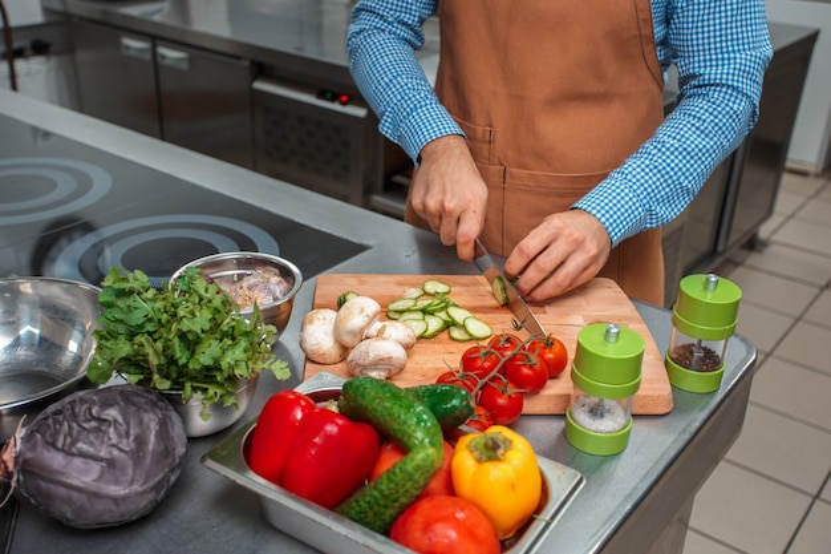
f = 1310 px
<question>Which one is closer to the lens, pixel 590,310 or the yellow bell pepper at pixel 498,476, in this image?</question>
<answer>The yellow bell pepper at pixel 498,476</answer>
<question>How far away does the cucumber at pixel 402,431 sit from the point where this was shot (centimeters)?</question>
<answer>Approximately 122.7 centimeters</answer>
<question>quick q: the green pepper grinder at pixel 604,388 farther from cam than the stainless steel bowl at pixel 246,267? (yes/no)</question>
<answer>No</answer>
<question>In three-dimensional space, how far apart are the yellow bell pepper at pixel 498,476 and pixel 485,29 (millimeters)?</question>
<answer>Approximately 926 millimeters</answer>
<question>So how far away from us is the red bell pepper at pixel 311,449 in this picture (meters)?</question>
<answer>Approximately 1.223 meters</answer>
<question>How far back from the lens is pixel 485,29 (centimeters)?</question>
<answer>Approximately 193.9 centimeters</answer>
